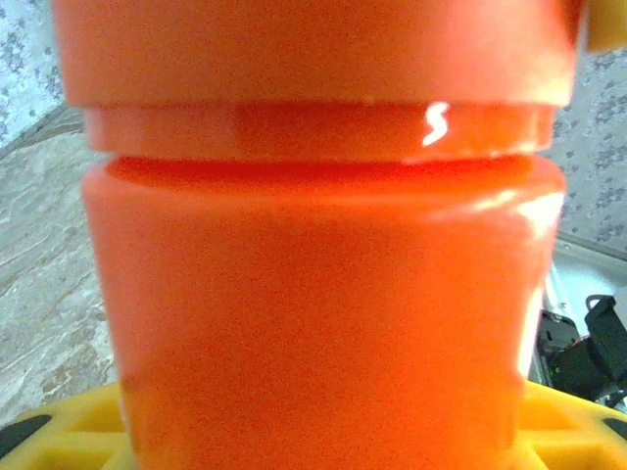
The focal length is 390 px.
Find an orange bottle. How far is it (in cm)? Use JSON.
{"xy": [323, 212], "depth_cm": 4.3}
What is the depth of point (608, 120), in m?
0.571
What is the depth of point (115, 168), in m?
0.051
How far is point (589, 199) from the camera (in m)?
0.665
